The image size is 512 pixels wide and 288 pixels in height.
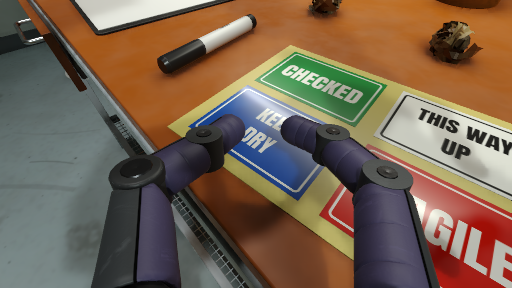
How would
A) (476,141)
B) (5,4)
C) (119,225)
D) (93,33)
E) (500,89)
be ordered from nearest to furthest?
(119,225), (476,141), (500,89), (93,33), (5,4)

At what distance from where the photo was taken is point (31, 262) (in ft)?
3.029

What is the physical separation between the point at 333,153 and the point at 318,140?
1.2 centimetres

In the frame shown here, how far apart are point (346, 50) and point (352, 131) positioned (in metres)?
0.130

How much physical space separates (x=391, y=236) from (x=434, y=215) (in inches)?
3.78

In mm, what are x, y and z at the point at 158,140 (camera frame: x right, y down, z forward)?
(-72, -3, 177)

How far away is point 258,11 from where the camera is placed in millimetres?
341

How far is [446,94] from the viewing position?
21.1 centimetres

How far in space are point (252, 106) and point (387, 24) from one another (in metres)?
0.240

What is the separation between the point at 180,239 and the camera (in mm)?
978

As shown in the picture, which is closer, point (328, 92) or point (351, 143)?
point (351, 143)

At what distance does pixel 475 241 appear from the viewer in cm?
12.5

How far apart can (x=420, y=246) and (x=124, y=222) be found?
0.081 m

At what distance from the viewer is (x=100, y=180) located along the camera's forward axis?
116.9 centimetres

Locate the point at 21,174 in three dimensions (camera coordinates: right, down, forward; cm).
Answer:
(-117.6, 15.3, 119.6)

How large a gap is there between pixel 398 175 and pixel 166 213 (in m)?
0.082

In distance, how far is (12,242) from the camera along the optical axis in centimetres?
97.4

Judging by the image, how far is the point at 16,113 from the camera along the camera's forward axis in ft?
4.933

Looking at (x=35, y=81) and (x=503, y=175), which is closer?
(x=503, y=175)

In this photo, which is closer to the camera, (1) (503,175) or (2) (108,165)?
(1) (503,175)

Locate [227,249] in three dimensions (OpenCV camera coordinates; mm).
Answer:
(-18, 65, 148)

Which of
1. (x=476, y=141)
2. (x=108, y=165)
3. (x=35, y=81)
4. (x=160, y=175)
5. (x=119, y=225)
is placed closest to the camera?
(x=119, y=225)

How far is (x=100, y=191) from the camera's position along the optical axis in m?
1.129
